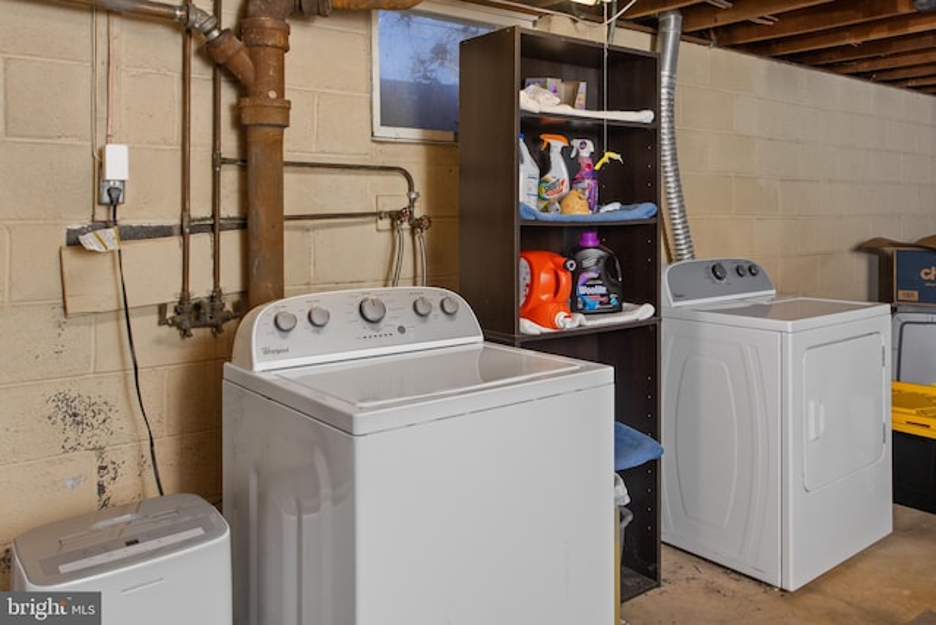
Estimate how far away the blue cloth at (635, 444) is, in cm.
236.8
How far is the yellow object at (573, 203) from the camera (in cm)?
245.7
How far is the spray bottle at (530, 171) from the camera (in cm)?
245.1
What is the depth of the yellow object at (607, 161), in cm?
263.1
